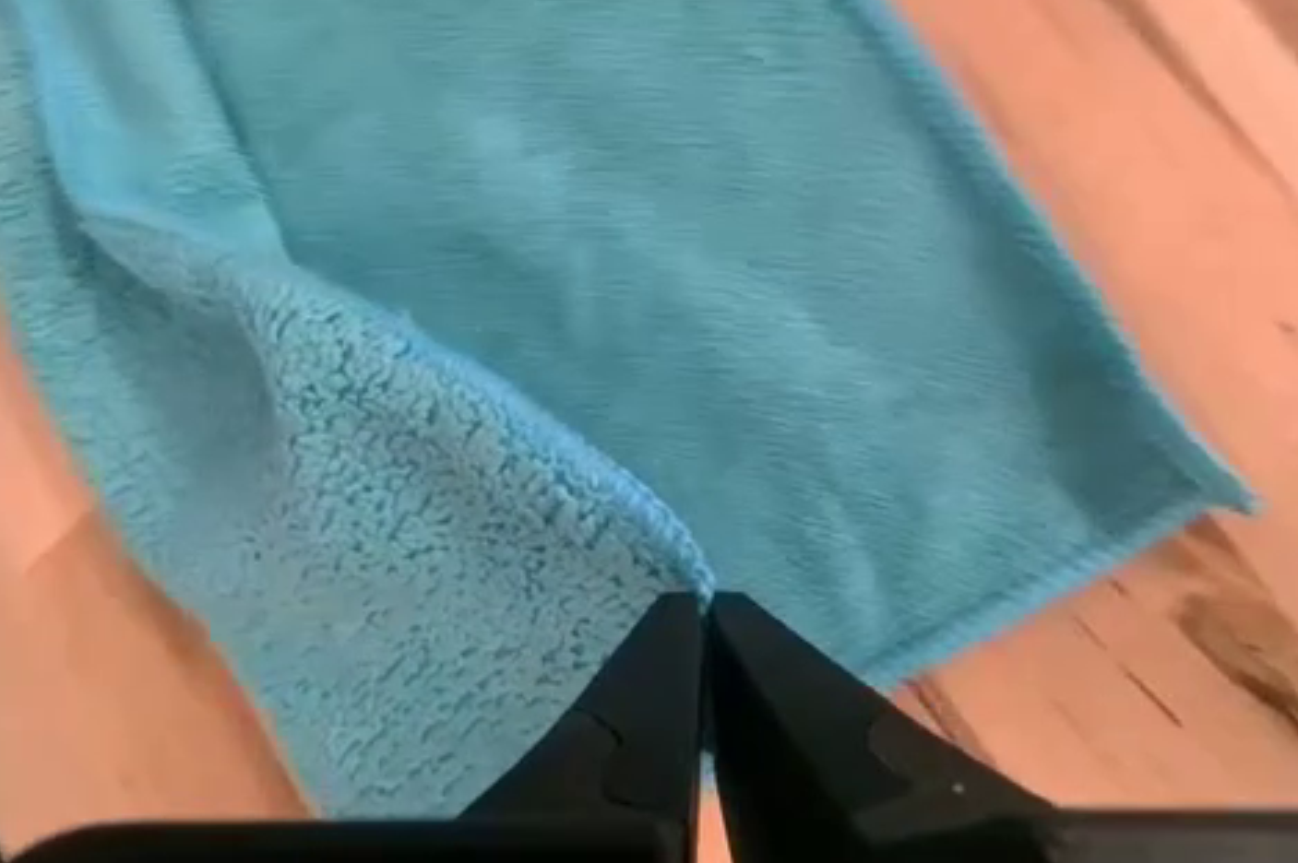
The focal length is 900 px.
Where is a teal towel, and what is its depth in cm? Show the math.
Location: (488, 258)
Opposite edges: (93, 477), (921, 49)
Apparent size = √((921 - 93)² + (477 - 49)²) = 932 px
Actual size ≈ 17.4 cm
Depth = focal length × actual size / apparent size = 900 × 17.4 / 932 = 16.8 cm
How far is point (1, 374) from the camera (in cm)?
21.2
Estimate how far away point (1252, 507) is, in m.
0.130
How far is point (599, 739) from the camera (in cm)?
6.9
